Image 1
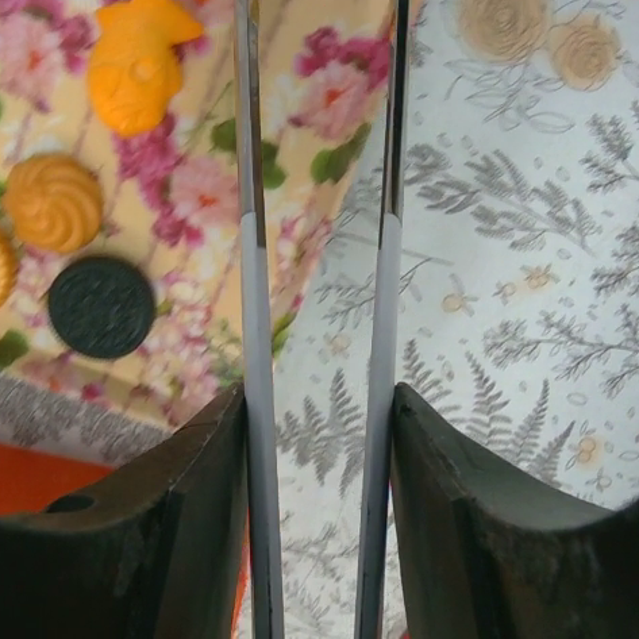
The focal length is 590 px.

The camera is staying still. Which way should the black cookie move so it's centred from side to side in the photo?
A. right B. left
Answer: A.
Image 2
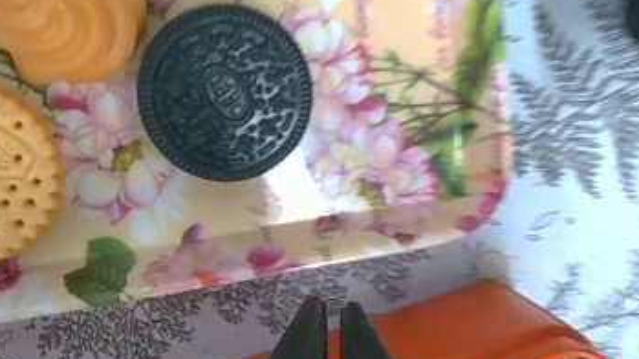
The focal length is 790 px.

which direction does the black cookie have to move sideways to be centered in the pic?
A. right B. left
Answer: A.
